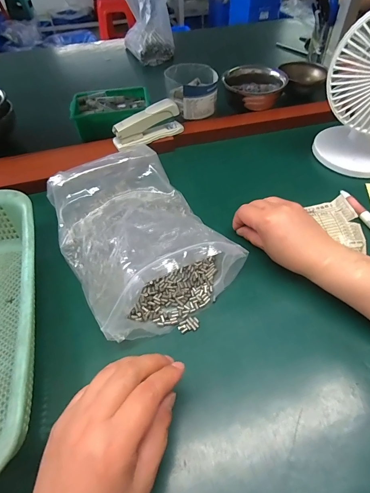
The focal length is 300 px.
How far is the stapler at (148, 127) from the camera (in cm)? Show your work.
Opposite edges: (113, 134), (180, 112)
Real span ≈ 11.8 cm
Span in the image = √((180 − 113)² + (134 − 112)²) = 71 px
Depth = focal length × real span ÷ span in the image = 300 × 11.8 ÷ 71 = 49.9 cm
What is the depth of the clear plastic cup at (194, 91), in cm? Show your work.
Opposite edges: (191, 63), (191, 120)
Real span ≈ 11.2 cm
Span in the image = 120 − 63 = 57 px
Depth = focal length × real span ÷ span in the image = 300 × 11.2 ÷ 57 = 58.9 cm
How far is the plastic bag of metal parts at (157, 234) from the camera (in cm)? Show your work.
Opposite edges: (105, 156), (194, 330)
Real span ≈ 24.0 cm
Span in the image = √((194 − 105)² + (330 − 156)²) = 195 px
Depth = focal length × real span ÷ span in the image = 300 × 24.0 ÷ 195 = 36.9 cm
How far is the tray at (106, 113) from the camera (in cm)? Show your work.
Opposite edges: (70, 117), (150, 102)
Real span ≈ 15.7 cm
Span in the image = √((150 − 70)² + (117 − 102)²) = 81 px
Depth = focal length × real span ÷ span in the image = 300 × 15.7 ÷ 81 = 58.1 cm
